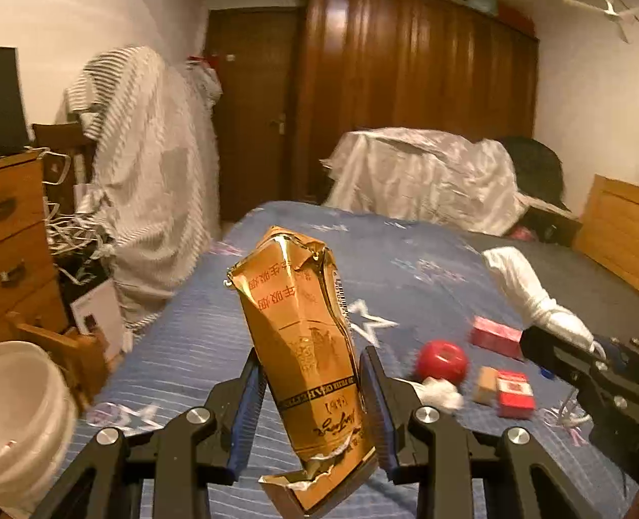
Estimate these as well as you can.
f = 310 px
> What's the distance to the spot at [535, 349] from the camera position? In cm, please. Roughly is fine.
13 cm
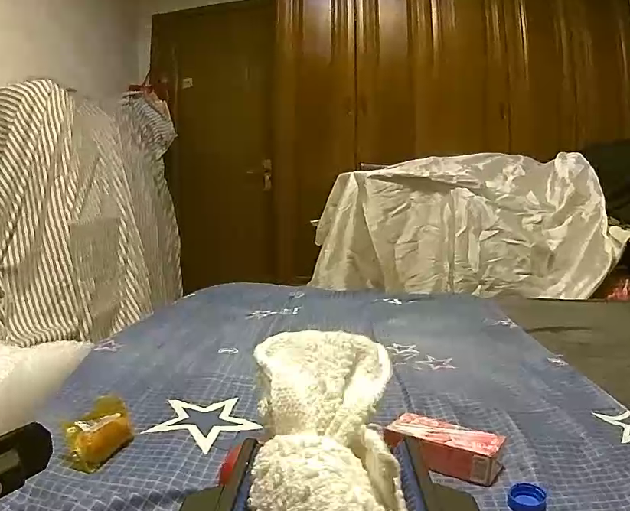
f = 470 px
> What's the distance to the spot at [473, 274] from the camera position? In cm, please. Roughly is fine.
161 cm
